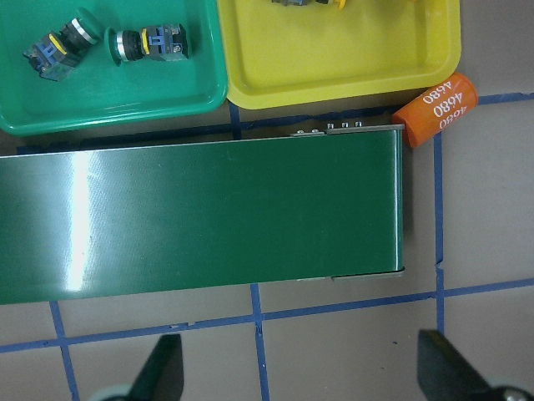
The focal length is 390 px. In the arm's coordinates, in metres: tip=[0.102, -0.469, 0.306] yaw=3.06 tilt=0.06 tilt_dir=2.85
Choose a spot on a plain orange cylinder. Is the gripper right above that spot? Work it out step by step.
Plain orange cylinder: at (451, 99)
Where the gripper would land: (268, 228)
Gap right in the image ≈ 0.202 m
Gap up in the image ≈ 0.130 m
Image right, in the arm's axes = (cos(yaw), sin(yaw)) = (cos(3.06), sin(3.06)) = (-0.997, 0.082)
Image up, in the arm's axes = (-sin(yaw), cos(yaw)) = (-0.082, -0.997)
Move = gap right × image right + gap up × image up = 0.202 × (-0.997, 0.082) + 0.130 × (-0.082, -0.997) = (-0.212, -0.113) m
Goal = tip + move = (0.102, -0.469) + (-0.212, -0.113) = (-0.110, -0.582) m
Length of the move = √((-0.212)² + (-0.113)²) = 0.240 m
Lined up (within 0.02 m)? 0.240 ≥ 0.02, so no
